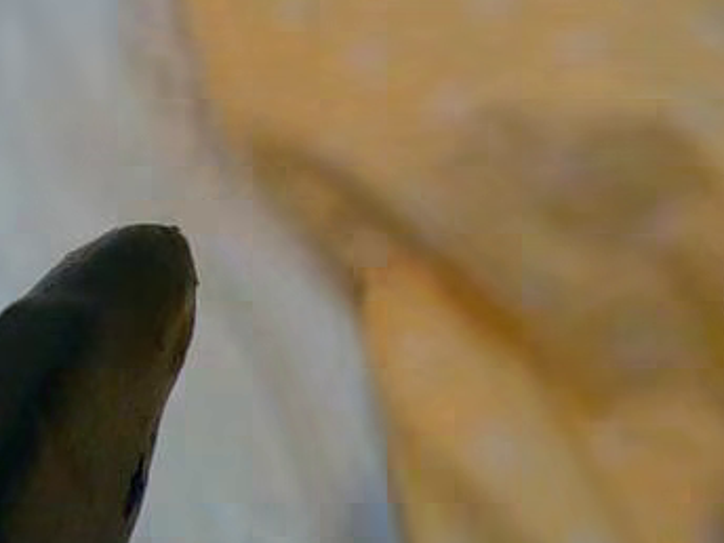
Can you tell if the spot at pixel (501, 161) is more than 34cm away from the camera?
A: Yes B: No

B

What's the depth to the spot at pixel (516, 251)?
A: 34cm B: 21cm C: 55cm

B

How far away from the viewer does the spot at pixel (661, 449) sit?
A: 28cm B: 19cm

B

